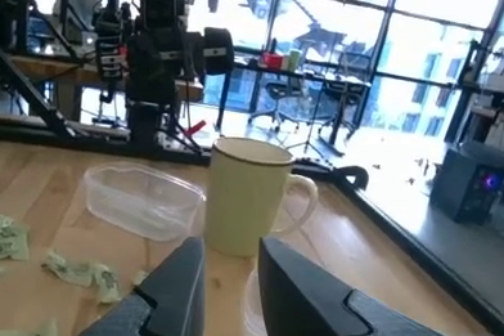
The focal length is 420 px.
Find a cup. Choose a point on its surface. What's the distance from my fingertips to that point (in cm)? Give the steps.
Where the fingertips would meet: pixel (241, 259), depth ≈ 10.9 cm
Cup: pixel (252, 178), depth ≈ 43.9 cm
Ahead = object depth - fingertip depth = 43.9 - 10.9 = 33.0 cm
Right of the fingertips ≈ 4.4 cm
Down from the fingertips ≈ -2.8 cm
Total distance = √(ahead² + right² + down²) = √(33.0² + 4.4² + (-2.8)²) = 33.4 cm
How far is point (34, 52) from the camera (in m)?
1.83
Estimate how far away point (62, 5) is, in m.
2.56
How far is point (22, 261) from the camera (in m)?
0.40
